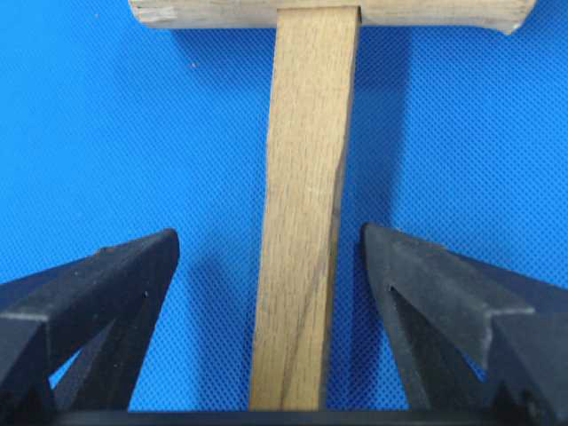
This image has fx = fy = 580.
Is the point at (303, 113) more distant from the camera than 0.071 m? (yes/no) -> yes
depth of the point at (316, 138)
No need to be exact. Tell me briefly. -> The range from the camera to the point at (316, 138) is 0.15 m.
Find the depth of the point at (543, 177). No need to be exact. Tell me briefly. -> From the viewpoint of this photo, the point at (543, 177) is 0.15 m away.
Find the distance between the point at (443, 118) and the camera. No need to be exact. Tell me briefly. -> Along the camera's viewing axis, the point at (443, 118) is 0.16 m out.
what depth is the point at (353, 152) at
No need to be exact. Tell me briefly. -> The distance from the camera to the point at (353, 152) is 0.16 m.
